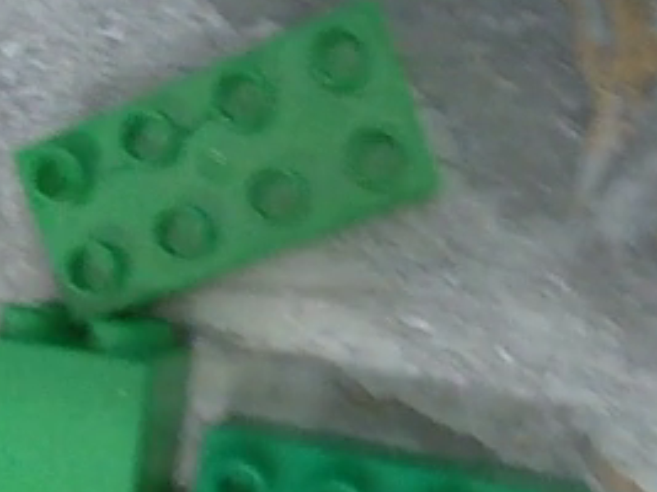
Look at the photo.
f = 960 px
The range from the camera to the point at (65, 62) is 7.0 inches.
The distance from the camera to the green bricks located at (232, 156) is 6.1 inches.
Relative to the camera, the point at (281, 43) sits at a depth of 6.1 inches.
A straight line from the point at (567, 47) to the green bricks located at (232, 156) would be 2.3 inches long.
The range from the camera to the point at (476, 183) is 6.7 inches.
The distance between the lens and the point at (222, 483) is 6.0 inches.
